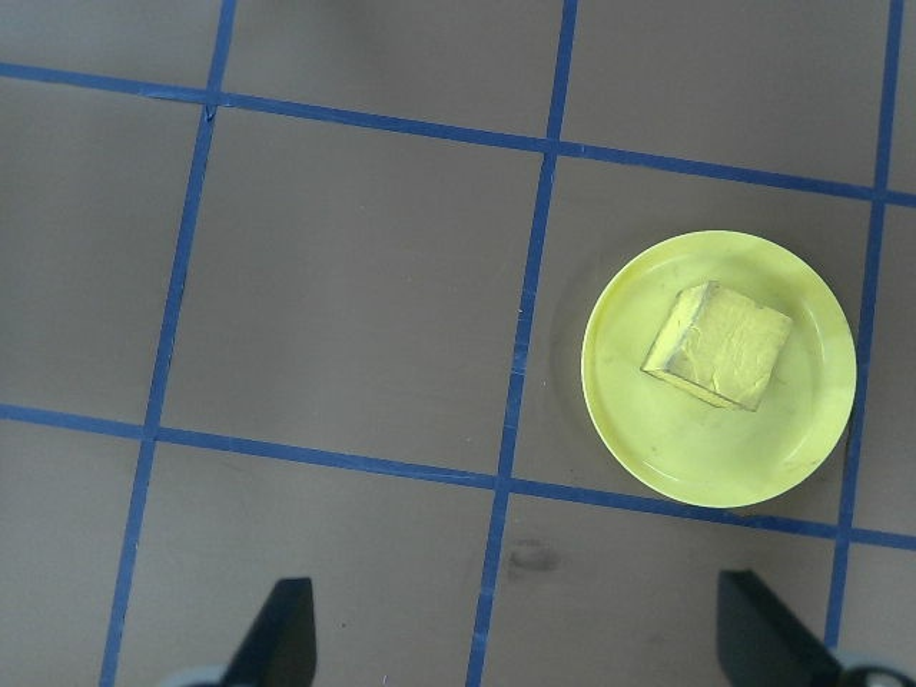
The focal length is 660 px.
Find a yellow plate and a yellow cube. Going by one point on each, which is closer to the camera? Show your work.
Yellow plate: at (702, 454), depth ≈ 44.9 cm
Yellow cube: at (717, 347), depth ≈ 39.6 cm
Depths: 39.6 < 44.9
Closer to the camera: yellow cube
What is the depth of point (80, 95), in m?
0.460
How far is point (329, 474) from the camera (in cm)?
45.0
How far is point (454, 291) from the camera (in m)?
0.457
